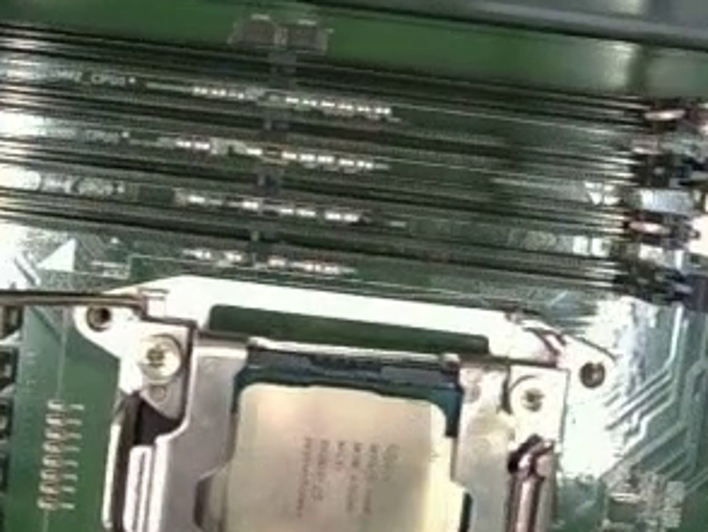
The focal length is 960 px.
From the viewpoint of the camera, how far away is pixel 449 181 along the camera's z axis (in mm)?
181

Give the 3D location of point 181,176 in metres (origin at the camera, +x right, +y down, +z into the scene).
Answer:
(-0.032, -0.017, 0.177)

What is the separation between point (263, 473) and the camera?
177mm

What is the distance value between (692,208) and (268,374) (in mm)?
82

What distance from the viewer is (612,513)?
0.193 m

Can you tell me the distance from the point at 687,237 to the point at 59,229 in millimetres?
114

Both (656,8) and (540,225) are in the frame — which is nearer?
(656,8)

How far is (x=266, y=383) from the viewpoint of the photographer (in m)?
0.176

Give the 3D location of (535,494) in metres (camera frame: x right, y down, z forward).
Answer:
(0.034, 0.043, 0.186)

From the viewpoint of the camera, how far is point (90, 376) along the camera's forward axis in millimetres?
180

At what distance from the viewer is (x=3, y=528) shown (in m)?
0.182

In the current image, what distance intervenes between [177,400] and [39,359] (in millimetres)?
28

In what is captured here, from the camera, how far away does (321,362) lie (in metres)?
0.181

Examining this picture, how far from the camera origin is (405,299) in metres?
0.183

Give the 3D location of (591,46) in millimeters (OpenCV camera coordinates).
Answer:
(44, -41, 181)

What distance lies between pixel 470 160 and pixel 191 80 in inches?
2.14

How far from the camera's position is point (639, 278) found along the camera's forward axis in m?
0.185

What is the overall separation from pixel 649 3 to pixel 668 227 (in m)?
0.041
